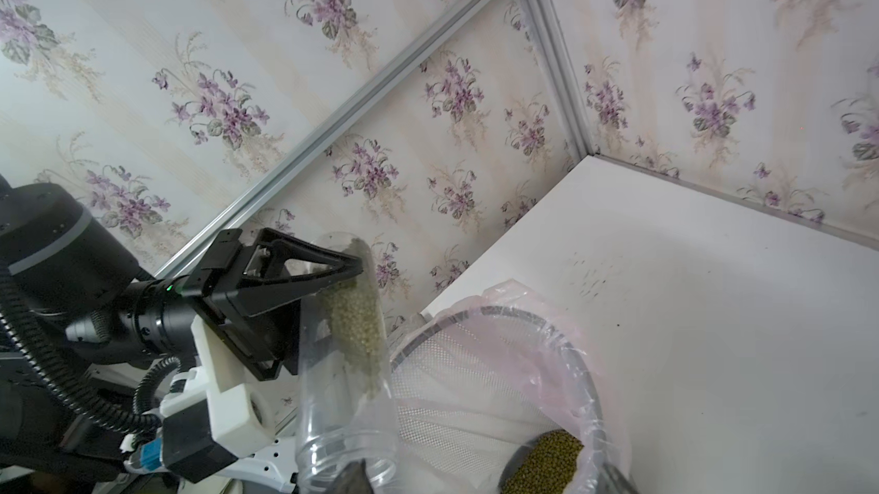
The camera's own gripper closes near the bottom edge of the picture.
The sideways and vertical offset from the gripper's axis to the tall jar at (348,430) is 7.5 cm to the left and 6.9 cm down.
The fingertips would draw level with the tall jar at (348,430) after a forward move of 7.9 cm.
